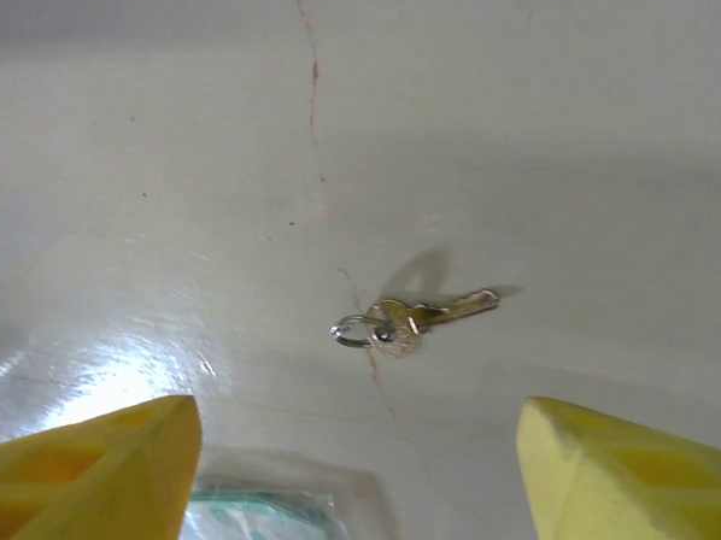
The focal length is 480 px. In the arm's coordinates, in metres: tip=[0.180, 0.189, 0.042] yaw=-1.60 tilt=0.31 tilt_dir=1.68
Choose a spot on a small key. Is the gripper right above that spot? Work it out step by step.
Small key: pixel (398, 338)
Where the gripper would land: (399, 324)
Error right in the picture ≈ 0.000 m
Error up in the picture ≈ -0.005 m
Picture right, in the arm's axes = (cos(yaw), sin(yaw)) = (cos(-1.60), sin(-1.60)) = (-0.029, -1.000)
Picture up, in the arm's axes = (-sin(yaw), cos(yaw)) = (1.000, -0.029)
Move = error right × picture right + error up × picture up = 0.000 × (-0.029, -1.000) + (-0.005) × (1.000, -0.029) = (-0.005, 0.000) m
Goal = tip + move = (0.180, 0.189) + (-0.005, 0.000) = (0.175, 0.189) m
Distance to move = √((-0.005)² + 0.000²) = 0.005 m
Lined up (within 0.02 m)? 0.005 < 0.02, so yes
